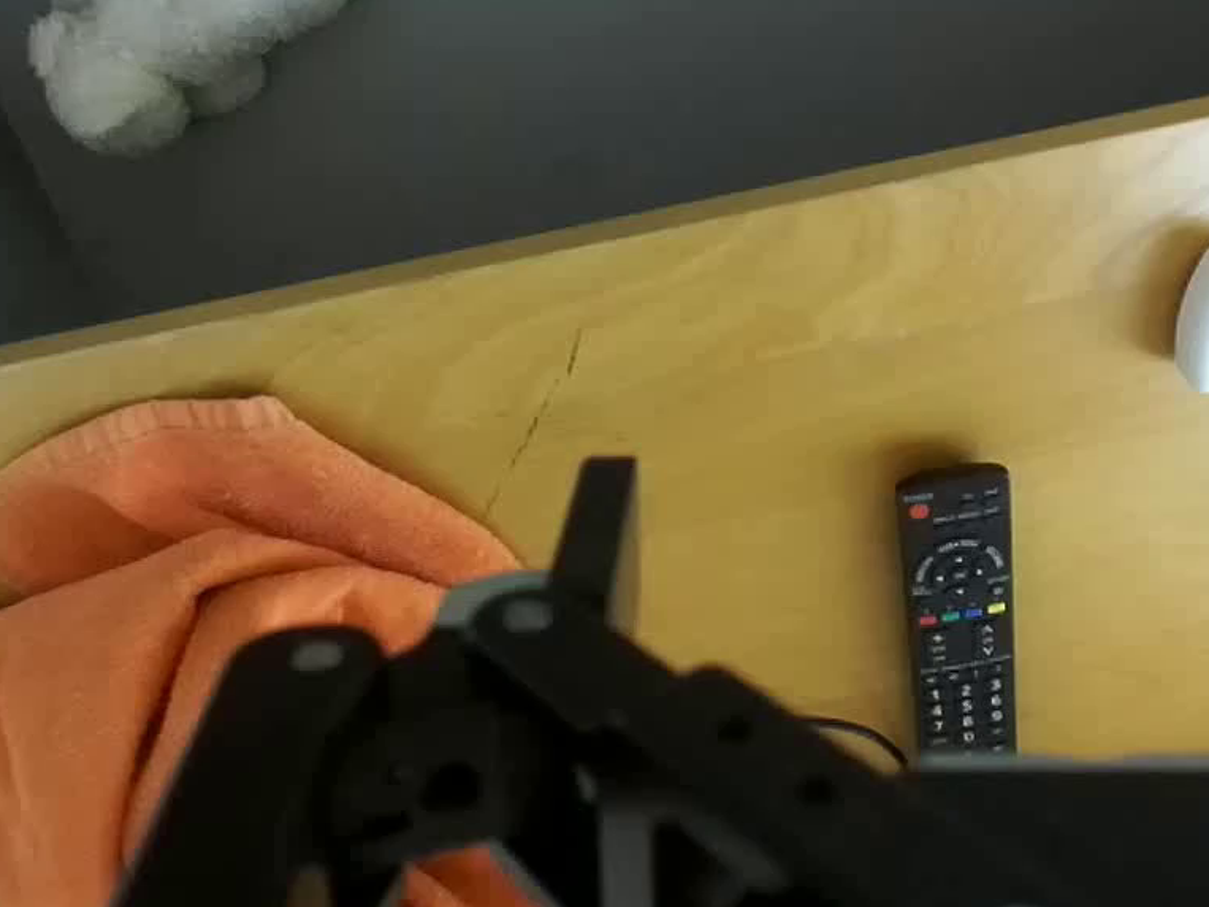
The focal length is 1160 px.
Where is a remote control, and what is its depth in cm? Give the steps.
Position in the image: (953, 503)
Edges: (907, 610), (1009, 607)
Span in the image = √((1009 − 907)² + (610 − 607)²) = 102 px
Actual span ≈ 4.7 cm
Distance = focal length × actual span / span in the image = 1160 × 4.7 / 102 = 53.5 cm
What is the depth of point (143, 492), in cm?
47.1
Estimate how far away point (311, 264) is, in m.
0.692
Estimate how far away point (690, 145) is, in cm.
67.8
